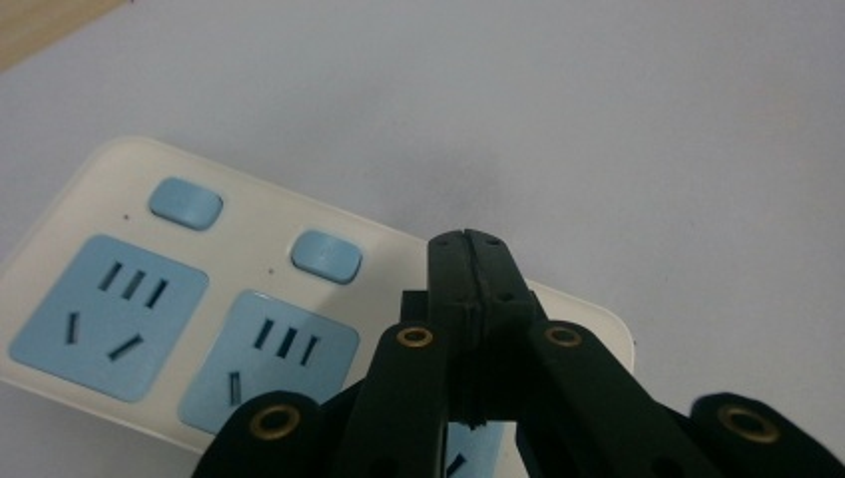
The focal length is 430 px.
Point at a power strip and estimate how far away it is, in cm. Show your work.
Pixel: (200, 291)
Edge pixels: (157, 435), (251, 177)
Span in the image = √((251 − 157)² + (435 − 177)²) = 275 px
True span ≈ 7.0 cm
Distance from the camera = focal length × true span ÷ span in the image = 430 × 7.0 ÷ 275 = 10.9 cm
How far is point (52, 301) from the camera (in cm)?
10.6
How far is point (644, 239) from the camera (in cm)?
17.5
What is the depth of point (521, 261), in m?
0.16
